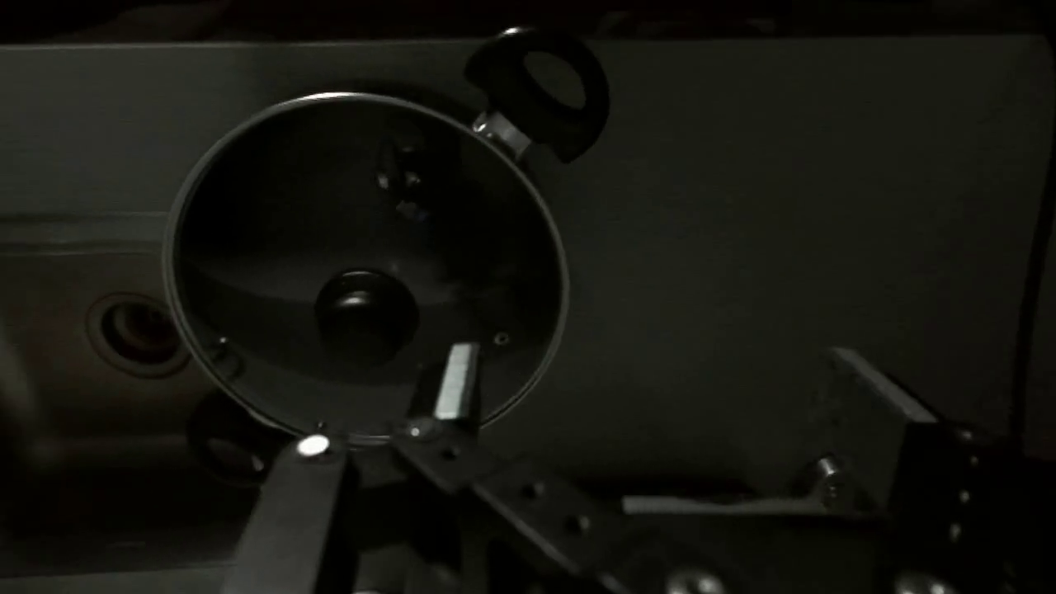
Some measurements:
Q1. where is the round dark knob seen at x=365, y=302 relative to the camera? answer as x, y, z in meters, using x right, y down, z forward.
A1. (-0.093, 0.002, 0.338)

